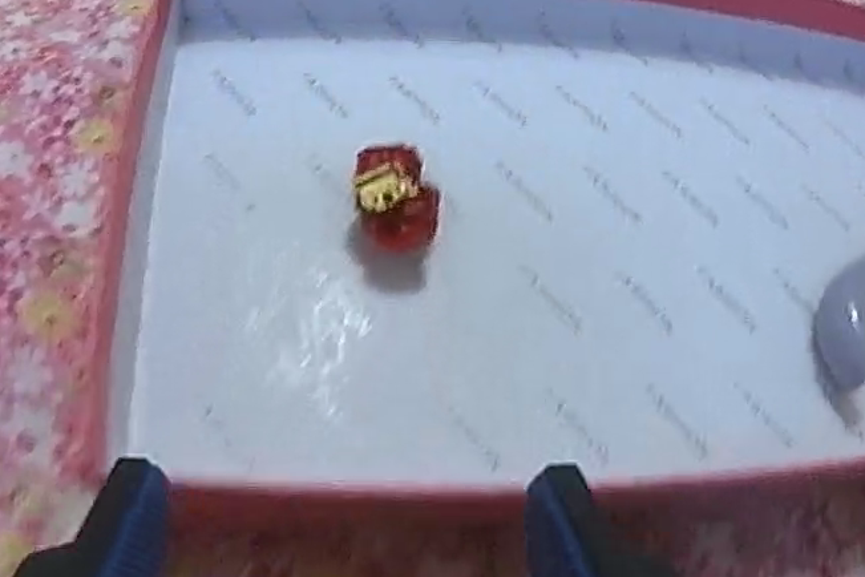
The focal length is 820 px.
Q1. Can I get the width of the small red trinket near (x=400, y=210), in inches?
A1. 0.8in

